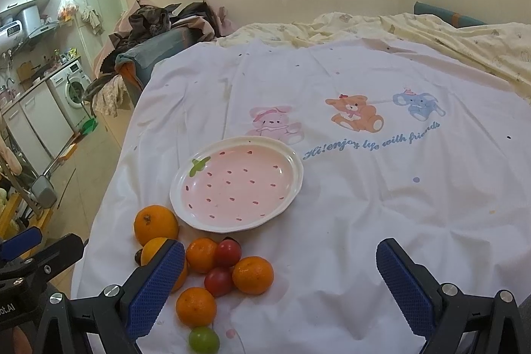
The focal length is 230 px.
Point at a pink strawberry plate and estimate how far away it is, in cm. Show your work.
Location: (238, 183)
Endpoints: (170, 196), (303, 171)
Apparent span = sqrt((303 - 170)^2 + (196 - 171)^2) = 135 px
True span ≈ 19.6 cm
Depth = focal length * true span / apparent span = 230 * 19.6 / 135 = 33.4 cm
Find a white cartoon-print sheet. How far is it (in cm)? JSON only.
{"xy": [417, 147], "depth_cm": 34.6}
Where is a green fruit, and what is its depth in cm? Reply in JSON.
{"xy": [204, 340], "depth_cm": 16.8}
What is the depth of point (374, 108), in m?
0.44
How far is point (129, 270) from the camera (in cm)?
24.1
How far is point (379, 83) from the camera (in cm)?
51.8
